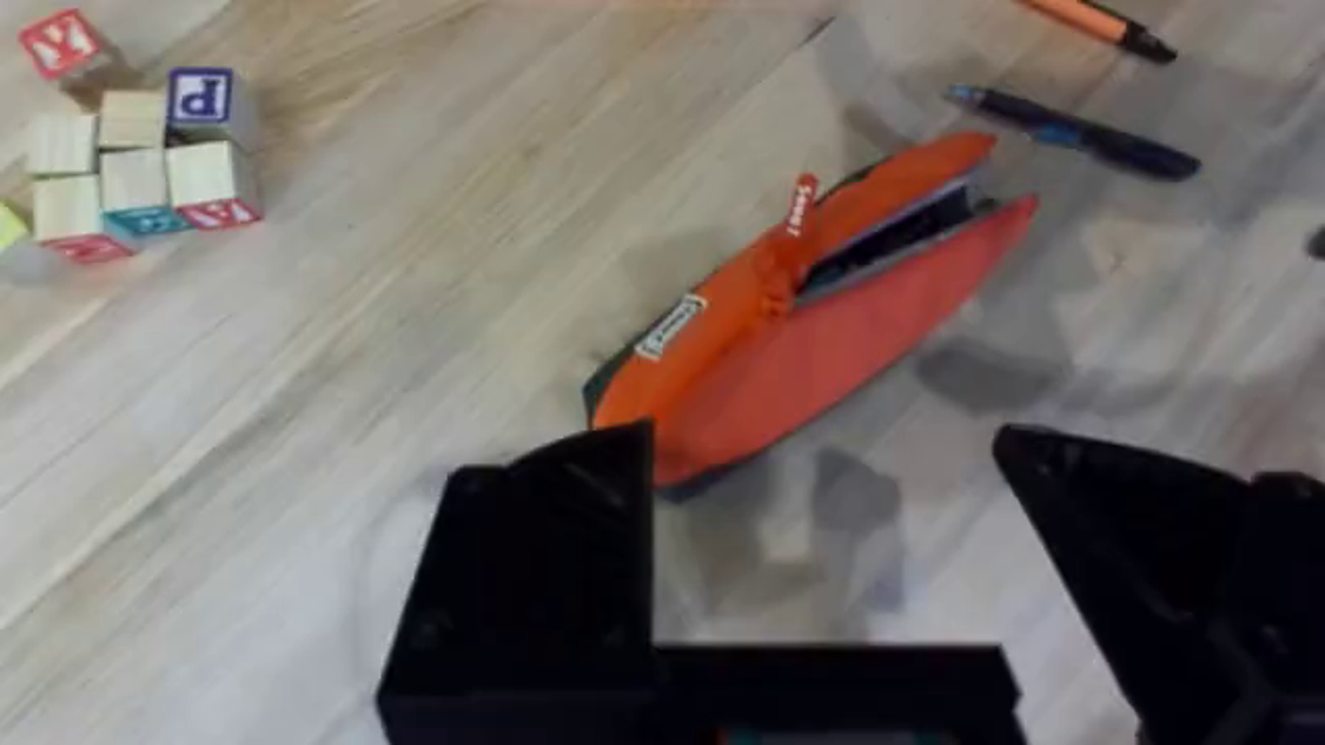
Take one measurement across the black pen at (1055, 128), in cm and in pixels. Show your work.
Physical size ≈ 14.2 cm
Edges: (950, 94), (1196, 173)
Size in the image = √((1196 - 950)² + (173 - 94)²) = 258 px
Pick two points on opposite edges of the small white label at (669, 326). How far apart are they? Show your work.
Physical size ≈ 3.6 cm
Edges: (644, 356), (697, 296)
Size in the image = √((697 - 644)² + (356 - 296)²) = 80 px
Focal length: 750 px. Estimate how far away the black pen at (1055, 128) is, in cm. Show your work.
Distance from the camera = focal length · physical size / size in the image = 750 · 14.2 / 258 = 41.3 cm
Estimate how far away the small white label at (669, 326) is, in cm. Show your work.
Distance from the camera = focal length · physical size / size in the image = 750 · 3.6 / 80 = 33.8 cm
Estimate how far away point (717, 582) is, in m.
0.370
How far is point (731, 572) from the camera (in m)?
0.371
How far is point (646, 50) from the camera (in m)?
0.417
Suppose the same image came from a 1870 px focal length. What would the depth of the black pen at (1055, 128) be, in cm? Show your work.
Distance from the camera = focal length · physical size / size in the image = 1870 · 14.2 / 258 = 102.9 cm
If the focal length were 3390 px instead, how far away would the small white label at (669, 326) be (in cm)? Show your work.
Distance from the camera = focal length · physical size / size in the image = 3390 · 3.6 / 80 = 152.6 cm
